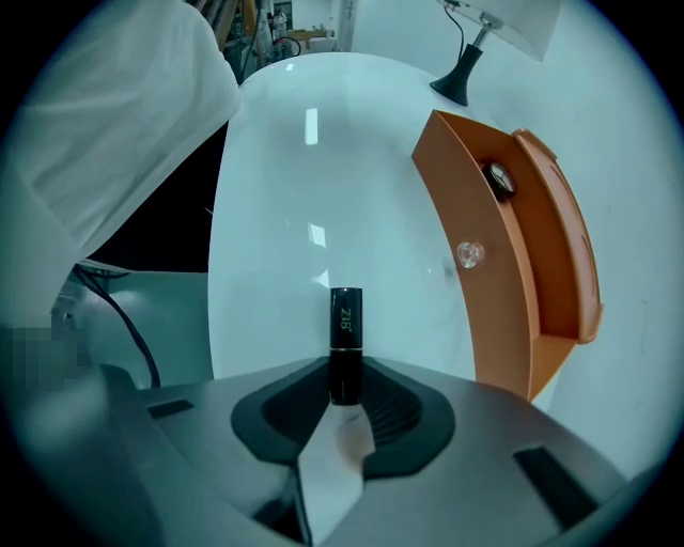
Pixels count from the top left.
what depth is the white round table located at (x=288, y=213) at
12.3 centimeters
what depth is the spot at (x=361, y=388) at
9.9 centimeters
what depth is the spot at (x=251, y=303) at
11.0 centimeters
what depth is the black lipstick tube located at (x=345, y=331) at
10.3 centimeters
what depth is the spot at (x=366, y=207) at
12.9 centimeters
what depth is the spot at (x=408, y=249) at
12.5 centimeters
